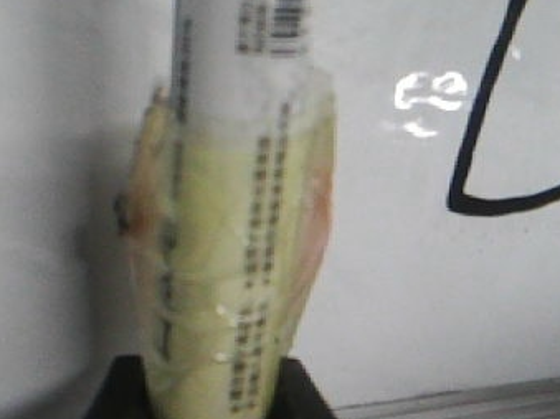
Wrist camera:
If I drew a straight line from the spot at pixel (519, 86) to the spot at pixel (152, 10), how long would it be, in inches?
2.8 inches
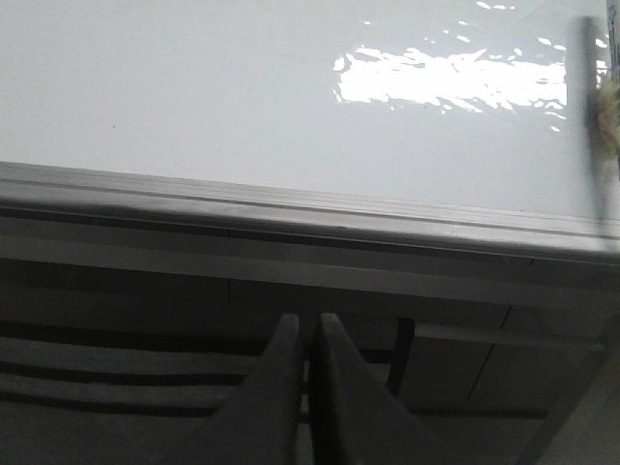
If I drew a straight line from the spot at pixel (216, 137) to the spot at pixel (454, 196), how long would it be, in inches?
4.9 inches
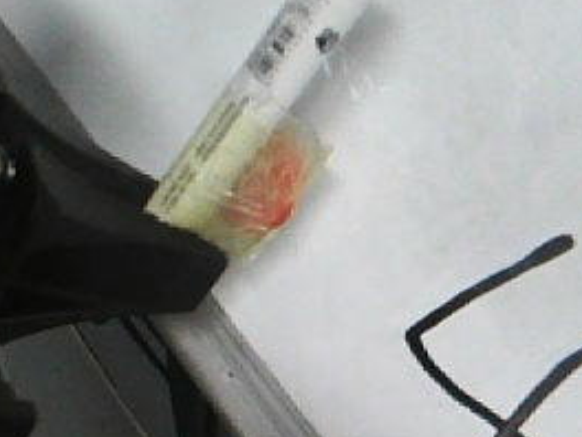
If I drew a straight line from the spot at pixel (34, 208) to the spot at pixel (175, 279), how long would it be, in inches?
2.1 inches
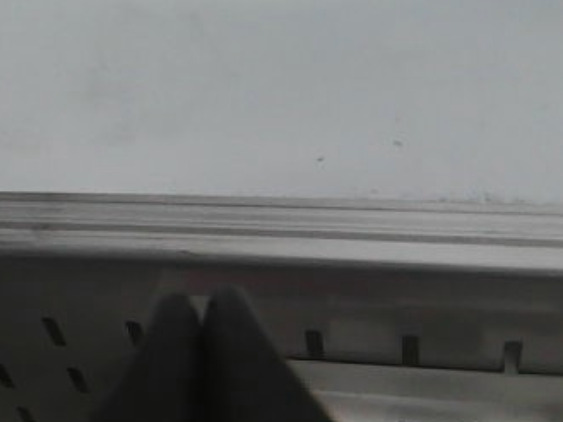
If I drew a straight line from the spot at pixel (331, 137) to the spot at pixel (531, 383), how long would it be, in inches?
7.1 inches
